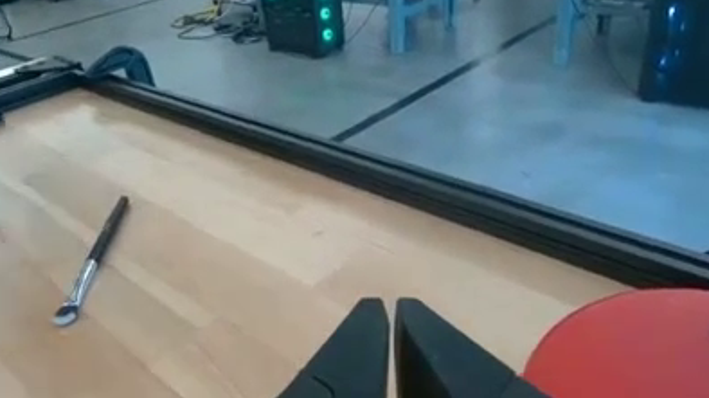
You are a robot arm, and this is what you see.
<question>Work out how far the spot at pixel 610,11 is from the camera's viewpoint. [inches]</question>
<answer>115.0in</answer>
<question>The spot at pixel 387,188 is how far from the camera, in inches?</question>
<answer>16.1in</answer>
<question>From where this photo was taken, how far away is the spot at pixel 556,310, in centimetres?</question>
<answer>29.6cm</answer>
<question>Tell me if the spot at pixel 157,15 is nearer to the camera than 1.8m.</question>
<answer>no</answer>
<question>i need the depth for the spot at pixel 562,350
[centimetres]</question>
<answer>23.6cm</answer>
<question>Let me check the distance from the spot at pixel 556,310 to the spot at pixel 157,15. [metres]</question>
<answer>3.942m</answer>
